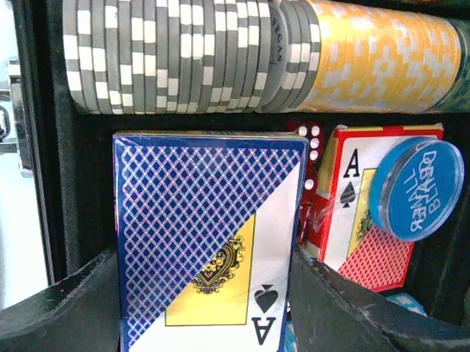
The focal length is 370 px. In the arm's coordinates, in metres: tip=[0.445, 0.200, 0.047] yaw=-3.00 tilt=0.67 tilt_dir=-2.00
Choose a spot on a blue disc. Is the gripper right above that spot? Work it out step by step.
Blue disc: pixel (418, 174)
Where the gripper would land: (206, 250)
Offset right in the image ≈ 0.102 m
Offset up in the image ≈ 0.024 m
Image right, in the arm's axes = (cos(yaw), sin(yaw)) = (cos(-3.00), sin(-3.00)) = (-0.990, -0.141)
Image up, in the arm's axes = (-sin(yaw), cos(yaw)) = (0.141, -0.990)
Move = offset right × image right + offset up × image up = 0.102 × (-0.990, -0.141) + 0.024 × (0.141, -0.990) = (-0.098, -0.038) m
Goal = tip + move = (0.445, 0.200) + (-0.098, -0.038) = (0.347, 0.162) m
Length of the move = √((-0.098)² + (-0.038)²) = 0.105 m
Lined up (within 0.02 m)? 0.105 ≥ 0.02, so no
